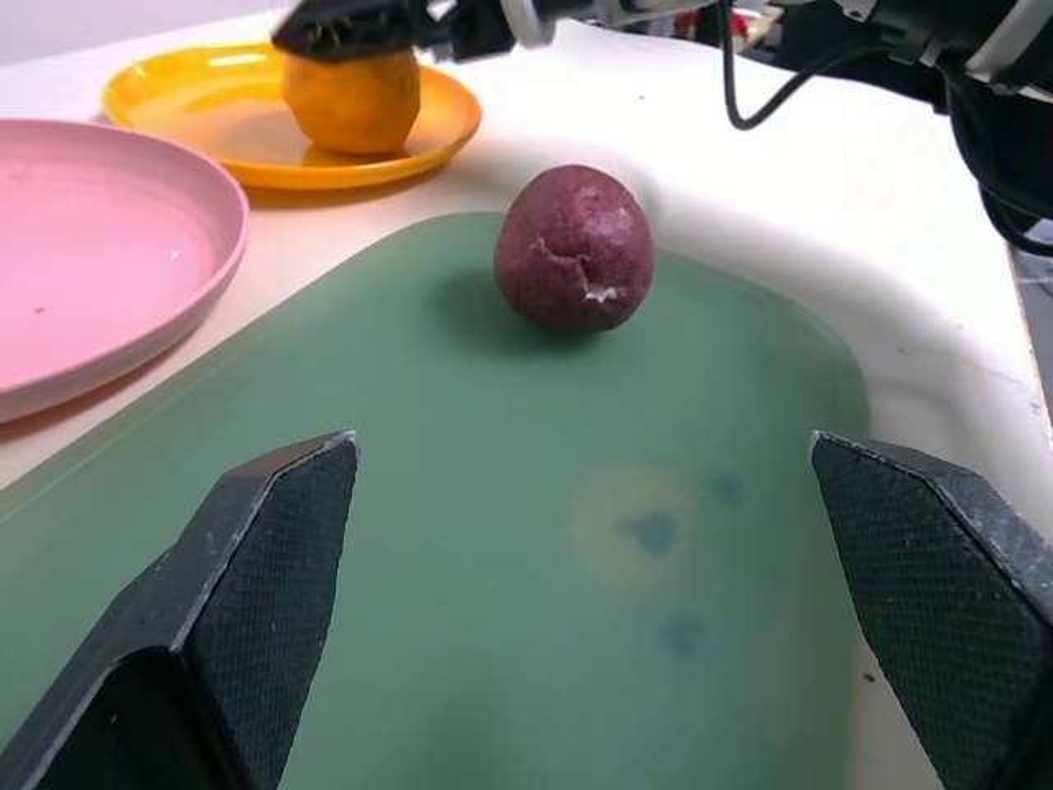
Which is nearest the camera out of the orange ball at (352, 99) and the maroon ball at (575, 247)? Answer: maroon ball
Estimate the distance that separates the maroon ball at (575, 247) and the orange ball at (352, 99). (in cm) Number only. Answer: 17.4
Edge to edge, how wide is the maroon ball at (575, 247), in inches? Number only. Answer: 2.2
